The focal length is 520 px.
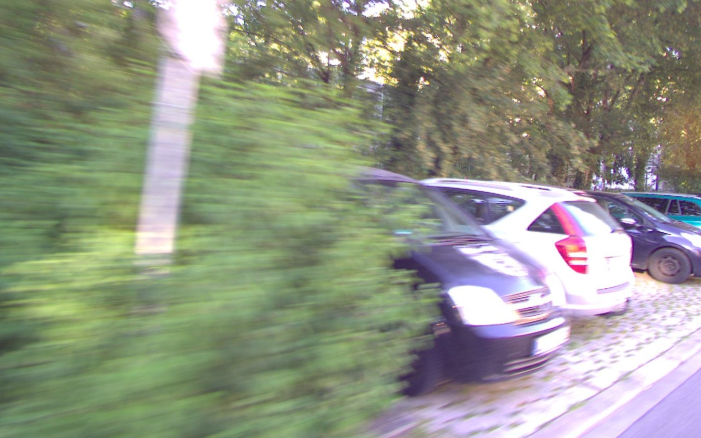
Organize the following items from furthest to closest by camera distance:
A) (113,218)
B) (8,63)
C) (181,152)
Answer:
(8,63)
(181,152)
(113,218)

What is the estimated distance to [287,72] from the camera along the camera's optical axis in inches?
130

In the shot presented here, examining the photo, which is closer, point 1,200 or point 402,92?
point 1,200

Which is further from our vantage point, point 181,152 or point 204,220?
point 181,152

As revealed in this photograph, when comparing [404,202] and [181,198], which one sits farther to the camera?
[404,202]

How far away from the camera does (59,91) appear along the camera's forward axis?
16.5ft

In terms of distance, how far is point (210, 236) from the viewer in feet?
7.40

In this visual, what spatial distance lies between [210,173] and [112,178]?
751 millimetres

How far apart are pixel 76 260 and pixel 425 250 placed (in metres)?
2.21

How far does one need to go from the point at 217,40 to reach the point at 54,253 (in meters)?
1.31

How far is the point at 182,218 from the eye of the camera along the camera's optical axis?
2.54 meters

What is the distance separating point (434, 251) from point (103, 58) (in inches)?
148

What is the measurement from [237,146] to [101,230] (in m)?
0.85

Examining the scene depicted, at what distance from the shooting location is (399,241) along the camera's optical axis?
131 inches

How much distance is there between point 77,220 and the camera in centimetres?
254

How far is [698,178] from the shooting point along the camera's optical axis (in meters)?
23.5

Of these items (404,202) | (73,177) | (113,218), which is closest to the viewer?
(73,177)

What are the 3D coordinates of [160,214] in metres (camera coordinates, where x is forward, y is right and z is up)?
(2.34, -0.87, 0.02)

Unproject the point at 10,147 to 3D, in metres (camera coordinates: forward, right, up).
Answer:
(3.97, -2.69, 0.54)

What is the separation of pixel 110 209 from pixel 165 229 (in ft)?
1.13

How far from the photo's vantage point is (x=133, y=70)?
18.5 ft

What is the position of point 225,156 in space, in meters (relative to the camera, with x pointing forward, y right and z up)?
(2.89, -0.71, 0.34)

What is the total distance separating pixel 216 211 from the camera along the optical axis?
230 cm
